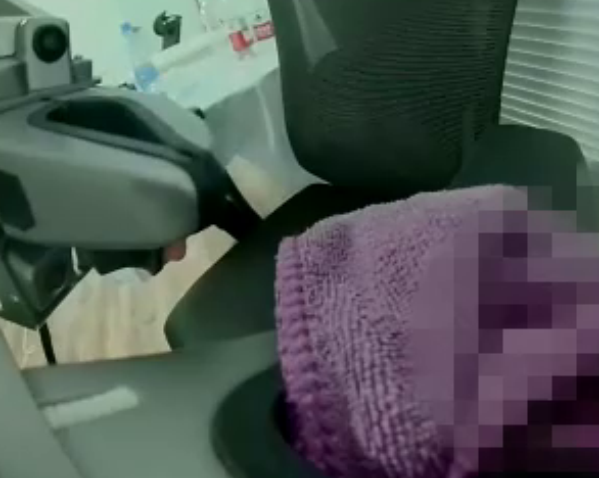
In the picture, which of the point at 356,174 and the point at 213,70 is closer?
the point at 356,174

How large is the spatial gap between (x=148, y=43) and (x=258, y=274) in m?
3.844

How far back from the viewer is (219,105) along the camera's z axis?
62.3 centimetres

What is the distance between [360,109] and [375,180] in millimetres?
148

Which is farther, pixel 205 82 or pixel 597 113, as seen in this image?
pixel 205 82

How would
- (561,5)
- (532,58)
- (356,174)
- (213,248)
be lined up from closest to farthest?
(561,5) → (532,58) → (356,174) → (213,248)

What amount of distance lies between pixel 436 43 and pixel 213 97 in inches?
19.40

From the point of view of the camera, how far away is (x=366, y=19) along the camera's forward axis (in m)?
0.387

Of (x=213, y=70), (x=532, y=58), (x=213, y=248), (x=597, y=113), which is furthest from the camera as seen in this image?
(x=213, y=248)

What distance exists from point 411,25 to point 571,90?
0.271 meters

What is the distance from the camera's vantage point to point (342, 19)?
1.374 ft

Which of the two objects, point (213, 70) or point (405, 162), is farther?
point (213, 70)

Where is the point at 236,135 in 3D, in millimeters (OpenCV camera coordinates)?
(-149, -221, 697)

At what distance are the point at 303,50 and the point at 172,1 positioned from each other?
12.203ft

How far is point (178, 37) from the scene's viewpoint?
2198 mm

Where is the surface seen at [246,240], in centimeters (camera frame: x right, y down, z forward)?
(-11.1, 0.3, 69.6)

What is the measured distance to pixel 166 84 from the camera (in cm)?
77.3

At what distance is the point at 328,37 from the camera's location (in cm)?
45.9

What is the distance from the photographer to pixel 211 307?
1.975 ft

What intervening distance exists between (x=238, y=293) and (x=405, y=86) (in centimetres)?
45.6

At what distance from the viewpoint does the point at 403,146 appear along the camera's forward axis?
465 mm

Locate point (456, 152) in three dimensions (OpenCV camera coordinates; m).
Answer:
(0.224, -0.122, 0.397)

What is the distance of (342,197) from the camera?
0.685m
